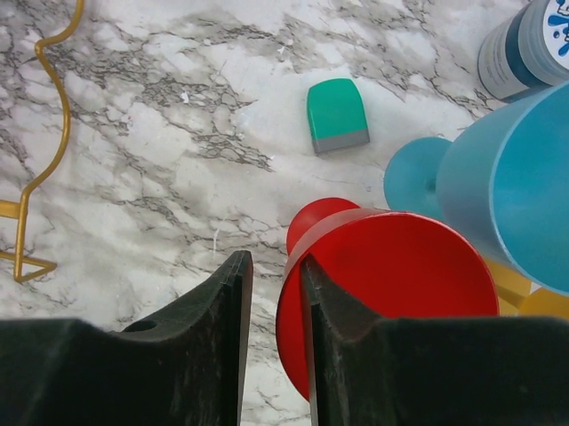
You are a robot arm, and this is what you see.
Prompt: Hey, is the hand aimed at the small green eraser to within about 2.3 centimetres? Return JSON.
Response: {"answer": false}

Prompt: If I wanted my jaws lined up with the red bowl located at x=402, y=262, how far would I slide sideways? Report lengths in centimetres. Return JSON. Count left as positive.
Response: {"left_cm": -5.9}

Prompt: How much further along its pointing direction must the tool tip go to reach the level of the red bowl located at x=402, y=262? Report lengths in centimetres. Return JSON.
Response: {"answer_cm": 0.5}

Prompt: How far past the fingertips, in the pointing direction, is the small green eraser? Report lengths in centimetres. Return JSON.
Response: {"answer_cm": 15.0}

